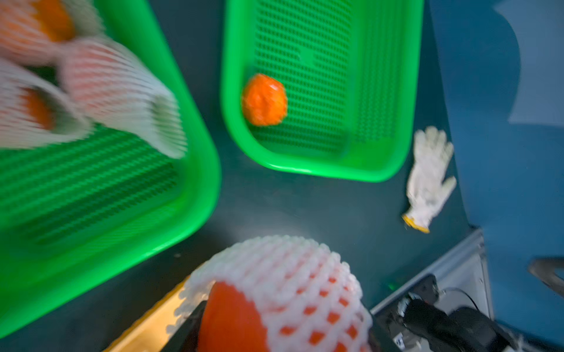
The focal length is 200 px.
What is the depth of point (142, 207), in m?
0.254
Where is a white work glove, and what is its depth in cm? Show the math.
Position in the image: (429, 192)
Endpoints: (424, 232), (439, 131)
Apparent span = √((439 - 424)² + (232 - 131)²) = 102 px
Actual span ≈ 21.6 cm
Distance from the camera = focal length · actual span / apparent span = 200 · 21.6 / 102 = 42.4 cm
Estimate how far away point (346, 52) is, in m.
0.347
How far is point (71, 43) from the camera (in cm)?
18.0
